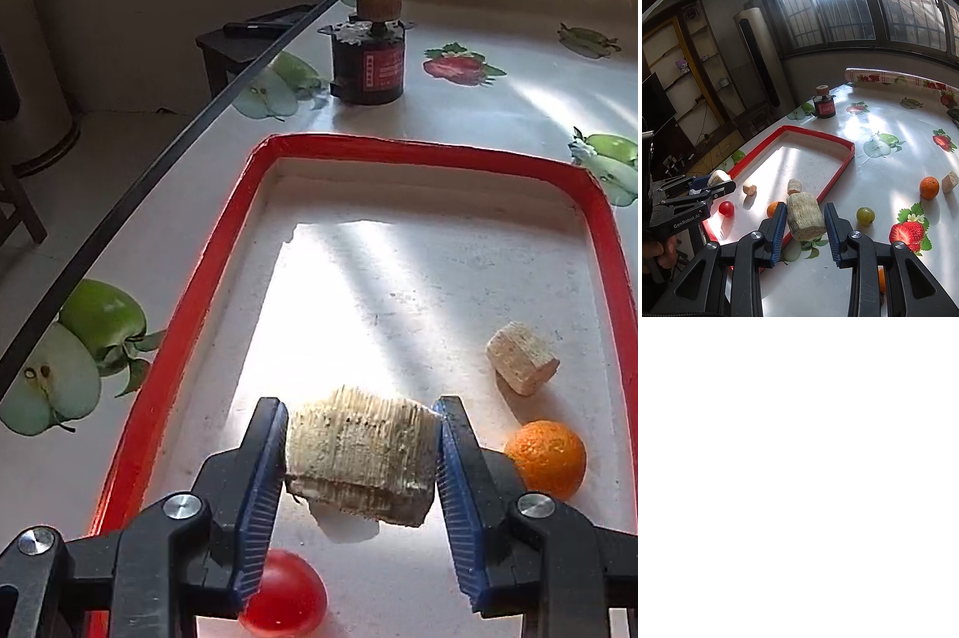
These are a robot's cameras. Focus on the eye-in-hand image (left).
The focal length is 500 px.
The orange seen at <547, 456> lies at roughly 17cm from the camera.
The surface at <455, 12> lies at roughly 49cm from the camera.
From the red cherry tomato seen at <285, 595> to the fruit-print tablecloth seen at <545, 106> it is 39cm.
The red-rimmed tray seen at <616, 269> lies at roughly 22cm from the camera.
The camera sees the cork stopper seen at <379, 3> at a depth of 30cm.
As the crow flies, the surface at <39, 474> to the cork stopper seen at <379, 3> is 36cm.
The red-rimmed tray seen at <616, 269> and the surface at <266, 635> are 23cm apart.
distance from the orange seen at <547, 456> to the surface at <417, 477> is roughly 9cm
